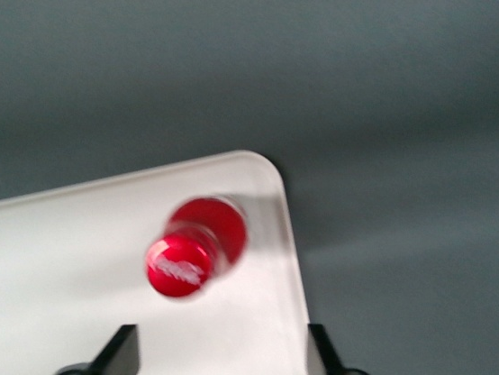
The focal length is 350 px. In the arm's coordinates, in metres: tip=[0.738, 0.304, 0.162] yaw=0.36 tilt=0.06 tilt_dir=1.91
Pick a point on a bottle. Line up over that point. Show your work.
Bottle: at (201, 243)
Spot straight below the gripper: (230, 264)
Offset right in the picture ≈ -0.006 m
Offset up in the picture ≈ 0.042 m
Picture right, in the arm's axes = (cos(yaw), sin(yaw)) = (cos(0.36), sin(0.36)) = (0.936, 0.352)
Picture up, in the arm's axes = (-sin(yaw), cos(yaw)) = (-0.352, 0.936)
Move = offset right × picture right + offset up × picture up = -0.006 × (0.936, 0.352) + 0.042 × (-0.352, 0.936) = (-0.020, 0.037) m
New position = tip + move = (0.738, 0.304) + (-0.020, 0.037) = (0.718, 0.341) m
Length of the move = √((-0.020)² + 0.037²) = 0.042 m
Already lined up (within 0.02 m)? 0.042 ≥ 0.02, so no
